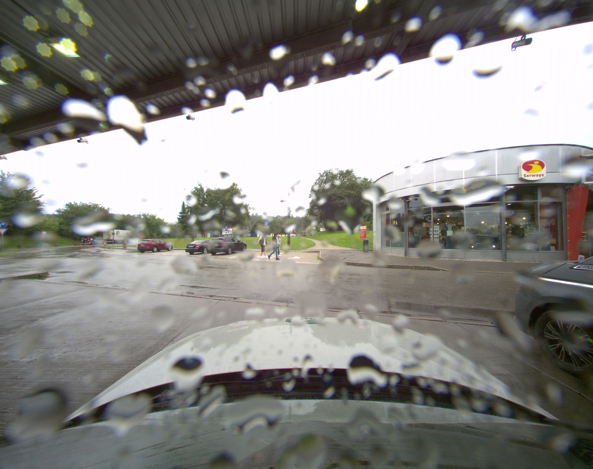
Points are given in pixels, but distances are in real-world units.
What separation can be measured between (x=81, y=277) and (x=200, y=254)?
12777 millimetres

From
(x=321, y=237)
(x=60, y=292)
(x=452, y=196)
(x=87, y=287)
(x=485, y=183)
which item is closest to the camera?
(x=60, y=292)

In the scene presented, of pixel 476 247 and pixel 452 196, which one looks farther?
pixel 452 196

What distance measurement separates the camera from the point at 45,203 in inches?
1718

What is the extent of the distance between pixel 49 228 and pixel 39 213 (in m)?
4.38

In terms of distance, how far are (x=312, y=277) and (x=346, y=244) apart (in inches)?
727

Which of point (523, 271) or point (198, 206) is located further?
point (198, 206)

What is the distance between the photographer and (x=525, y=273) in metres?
2.89

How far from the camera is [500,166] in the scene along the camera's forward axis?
10696mm

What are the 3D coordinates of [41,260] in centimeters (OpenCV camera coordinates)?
(-4840, 509, 4149)

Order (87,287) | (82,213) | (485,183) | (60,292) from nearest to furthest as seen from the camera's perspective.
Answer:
(60,292) → (87,287) → (485,183) → (82,213)

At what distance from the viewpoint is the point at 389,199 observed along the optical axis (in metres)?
14.9

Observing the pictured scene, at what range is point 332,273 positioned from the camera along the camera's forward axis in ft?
29.0

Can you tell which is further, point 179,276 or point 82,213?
point 82,213

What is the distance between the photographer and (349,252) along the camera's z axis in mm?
16171

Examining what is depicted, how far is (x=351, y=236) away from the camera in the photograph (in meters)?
29.8

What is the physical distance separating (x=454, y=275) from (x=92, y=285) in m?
12.4

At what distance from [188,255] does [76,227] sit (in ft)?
184

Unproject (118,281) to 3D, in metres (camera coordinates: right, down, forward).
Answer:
(-6.32, 1.66, 7.70)

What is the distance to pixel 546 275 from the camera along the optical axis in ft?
8.63

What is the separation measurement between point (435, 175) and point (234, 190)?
153ft

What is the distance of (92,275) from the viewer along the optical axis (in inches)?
361

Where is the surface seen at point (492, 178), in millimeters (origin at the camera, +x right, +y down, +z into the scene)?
(9357, -2616, 10800)
